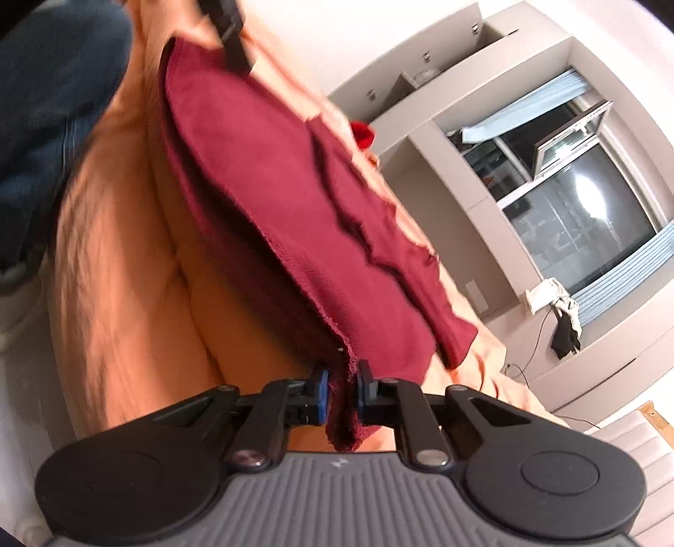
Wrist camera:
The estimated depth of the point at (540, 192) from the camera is 225.8 centimetres.
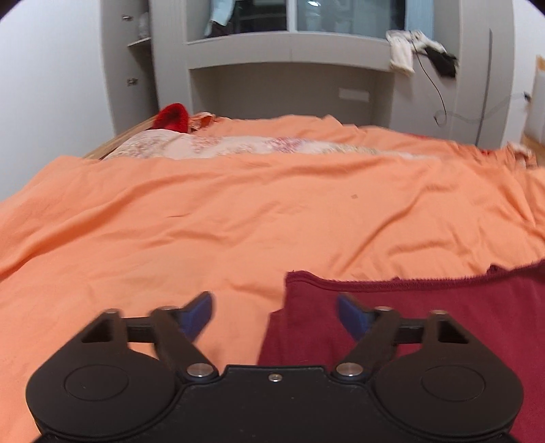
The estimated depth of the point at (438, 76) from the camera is 114.8 centimetres.
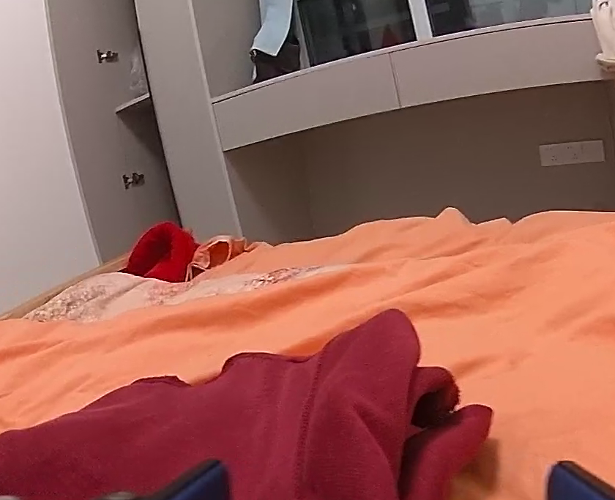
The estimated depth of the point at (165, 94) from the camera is 203.2 centimetres.
